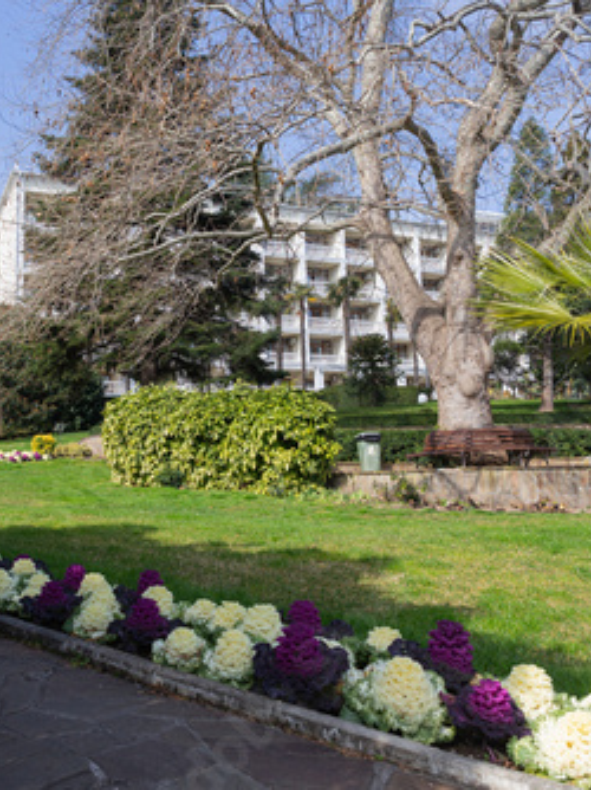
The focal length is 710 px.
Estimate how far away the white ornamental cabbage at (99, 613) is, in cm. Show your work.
Opposite edges: (73, 615), (119, 615)
True size ~ 25.3 cm
Size in the image = 119 - 73 = 46 px
Depth = focal length * true size / size in the image = 710 * 25.3 / 46 = 390.5 cm
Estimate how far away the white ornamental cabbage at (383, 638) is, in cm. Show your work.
Opposite edges: (373, 652), (397, 629)
True size ~ 15.9 cm
Size in the image = sqrt((397 - 373)**2 + (652 - 629)**2) = 33 px
Depth = focal length * true size / size in the image = 710 * 15.9 / 33 = 342.1 cm
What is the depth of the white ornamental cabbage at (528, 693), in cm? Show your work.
Opposite edges: (514, 665), (547, 713)
True size ~ 23.1 cm
Size in the image = sqrt((547 - 514)**2 + (713 - 665)**2) = 58 px
Depth = focal length * true size / size in the image = 710 * 23.1 / 58 = 282.8 cm
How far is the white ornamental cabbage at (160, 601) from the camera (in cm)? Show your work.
Opposite edges: (148, 587), (177, 613)
True size ~ 21.9 cm
Size in the image = sqrt((177 - 148)**2 + (613 - 587)**2) = 39 px
Depth = focal length * true size / size in the image = 710 * 21.9 / 39 = 398.7 cm
